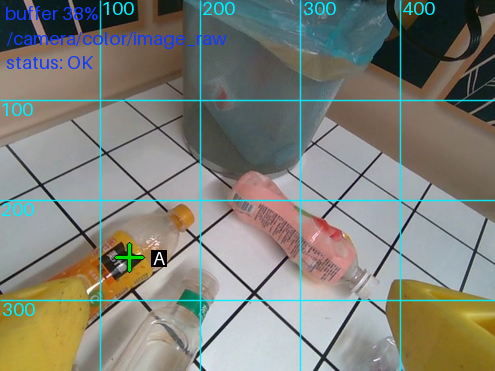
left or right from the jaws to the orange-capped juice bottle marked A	Left
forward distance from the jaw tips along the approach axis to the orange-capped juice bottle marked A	19 cm
